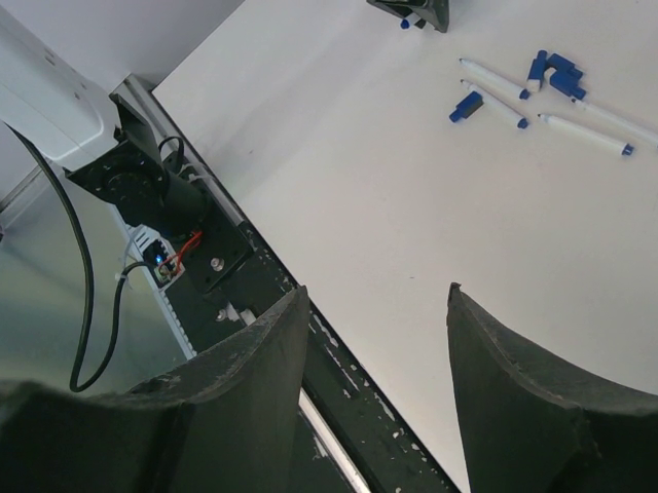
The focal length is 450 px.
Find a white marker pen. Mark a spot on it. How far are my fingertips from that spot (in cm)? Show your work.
Where the fingertips would meet: pixel (377, 297), depth ~ 14.9 cm
White marker pen: pixel (558, 123), depth ~ 38.7 cm
Forward = object depth - fingertip depth = 38.7 - 14.9 = 23.8 cm
Right of the fingertips ~ 15.6 cm
Down from the fingertips ~ -12.5 cm
Straight-line distance = sqrt(forward**2 + right**2 + down**2) = sqrt(23.8**2 + 15.6**2 + (-12.5)**2) = 31.1 cm
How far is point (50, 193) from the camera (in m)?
0.626
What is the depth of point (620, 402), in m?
0.061
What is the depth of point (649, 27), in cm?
39.3
